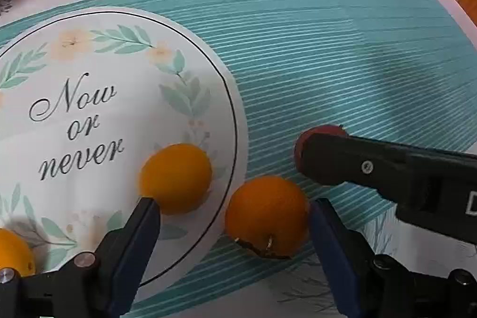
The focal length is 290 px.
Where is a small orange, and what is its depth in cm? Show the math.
Location: (175, 175)
Edge pixels: (152, 155), (203, 199)
Size in pixels = √((203 - 152)² + (199 - 155)²) = 67 px
Actual size ≈ 3.1 cm
Depth = focal length × actual size / size in pixels = 290 × 3.1 / 67 = 13.4 cm
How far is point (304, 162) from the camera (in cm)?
13.1
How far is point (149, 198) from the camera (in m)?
0.11
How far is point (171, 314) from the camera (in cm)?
12.0
